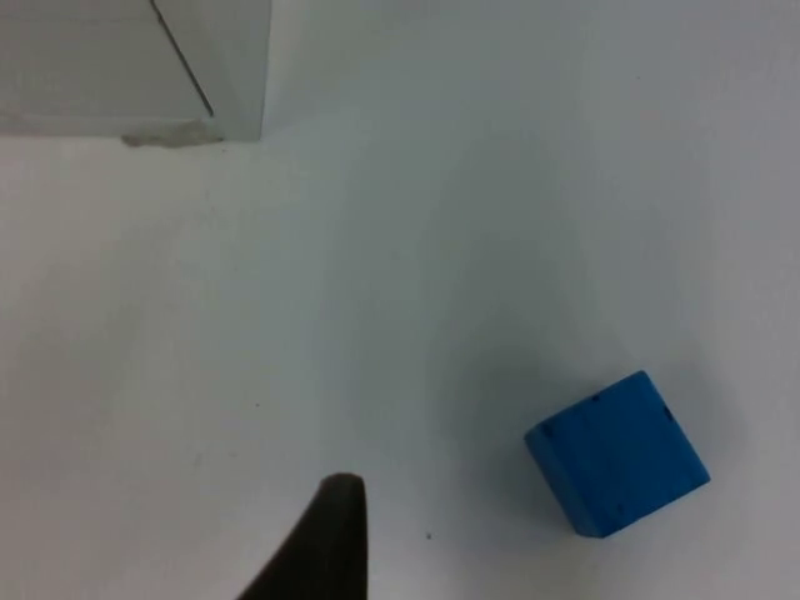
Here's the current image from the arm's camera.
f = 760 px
How wide does the hand have to open to take the blue block @ (618, 455), in centimeters? Return JSON. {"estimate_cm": 6.2}
